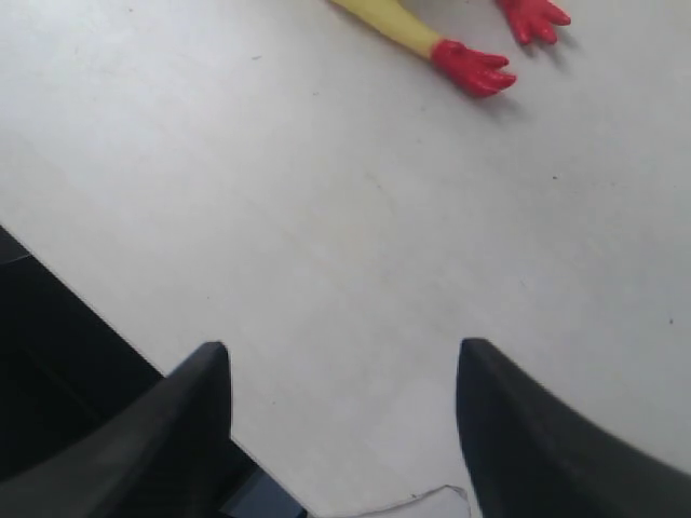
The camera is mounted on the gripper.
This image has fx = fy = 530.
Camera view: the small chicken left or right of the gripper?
right
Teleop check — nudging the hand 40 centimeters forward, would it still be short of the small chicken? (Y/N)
N
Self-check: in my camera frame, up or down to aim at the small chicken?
up
